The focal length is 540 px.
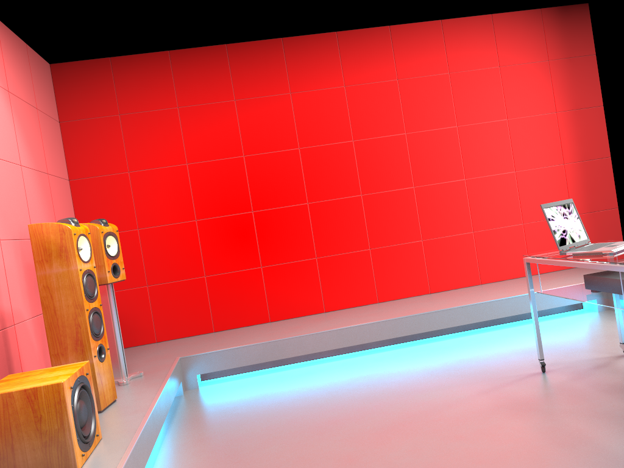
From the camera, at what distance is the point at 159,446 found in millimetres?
2922

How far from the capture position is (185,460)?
268 cm

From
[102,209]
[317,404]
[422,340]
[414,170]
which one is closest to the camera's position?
[317,404]

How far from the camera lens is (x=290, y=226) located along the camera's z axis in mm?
4848

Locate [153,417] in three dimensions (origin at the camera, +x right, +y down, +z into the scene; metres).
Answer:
(-0.81, 0.93, 2.76)

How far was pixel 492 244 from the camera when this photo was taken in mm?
5083

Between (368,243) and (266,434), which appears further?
(368,243)

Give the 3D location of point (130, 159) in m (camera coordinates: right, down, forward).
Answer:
(-1.57, -0.64, 4.67)

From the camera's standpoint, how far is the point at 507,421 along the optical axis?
2.54 metres

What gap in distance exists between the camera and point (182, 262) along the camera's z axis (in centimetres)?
473

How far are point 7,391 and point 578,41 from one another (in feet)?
17.9

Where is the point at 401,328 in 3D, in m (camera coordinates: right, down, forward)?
(0.69, 0.73, 4.15)

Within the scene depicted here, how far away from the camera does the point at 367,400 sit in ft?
10.3

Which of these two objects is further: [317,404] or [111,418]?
[317,404]

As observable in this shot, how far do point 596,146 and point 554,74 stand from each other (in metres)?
0.81

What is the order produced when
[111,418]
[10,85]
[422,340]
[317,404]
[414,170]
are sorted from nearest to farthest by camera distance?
[111,418] → [317,404] → [10,85] → [422,340] → [414,170]

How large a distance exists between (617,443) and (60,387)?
222 centimetres

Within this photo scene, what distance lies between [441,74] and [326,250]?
1.96 metres

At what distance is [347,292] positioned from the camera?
193 inches

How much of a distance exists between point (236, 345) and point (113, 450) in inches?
70.1

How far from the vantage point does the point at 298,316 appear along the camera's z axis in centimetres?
485

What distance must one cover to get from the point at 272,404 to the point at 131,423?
3.19ft
